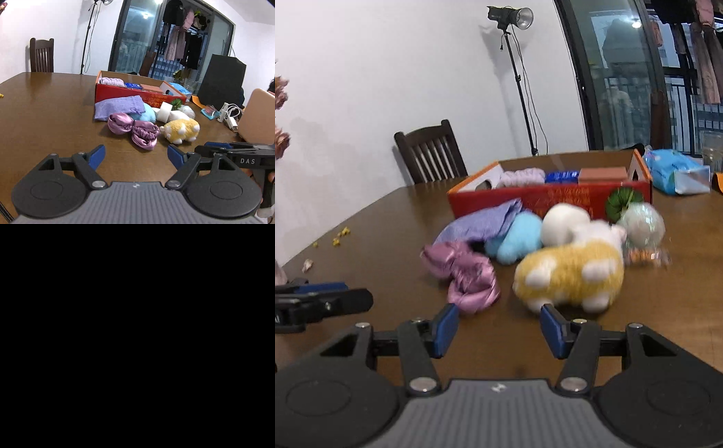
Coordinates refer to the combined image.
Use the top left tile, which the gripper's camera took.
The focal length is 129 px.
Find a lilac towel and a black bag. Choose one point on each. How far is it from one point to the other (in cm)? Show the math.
Lilac towel: at (118, 107), depth ~ 33.0 cm
Black bag: at (221, 82), depth ~ 56.2 cm
Offset in the image plane ~ 52.2 cm
Depth offset = 56.2 - 33.0 = 23.2 cm
Distance = sqrt(offset in the image plane**2 + depth offset**2) = sqrt(52.2**2 + 23.2**2) = 57.1 cm
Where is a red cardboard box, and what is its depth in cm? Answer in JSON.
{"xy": [120, 92], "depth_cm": 38.8}
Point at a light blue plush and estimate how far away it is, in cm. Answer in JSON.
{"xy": [148, 113], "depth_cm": 35.5}
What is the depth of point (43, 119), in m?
0.268
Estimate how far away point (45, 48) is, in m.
0.753
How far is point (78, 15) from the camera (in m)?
1.284
